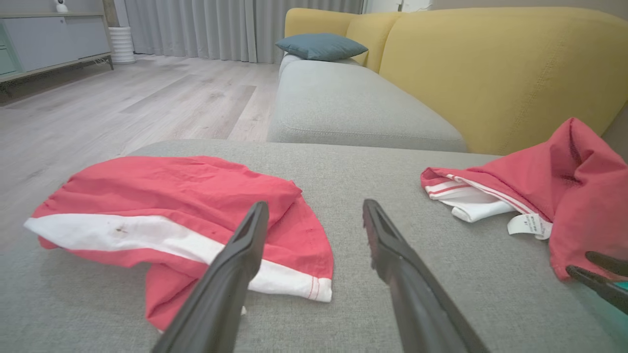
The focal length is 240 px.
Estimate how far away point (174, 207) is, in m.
0.206
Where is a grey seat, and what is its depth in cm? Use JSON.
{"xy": [343, 102], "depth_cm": 71.0}
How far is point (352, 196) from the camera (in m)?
0.300
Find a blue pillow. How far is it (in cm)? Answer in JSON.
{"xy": [321, 47], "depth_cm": 151.1}
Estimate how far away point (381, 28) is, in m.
1.498
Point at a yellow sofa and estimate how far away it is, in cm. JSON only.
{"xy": [490, 64], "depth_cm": 64.4}
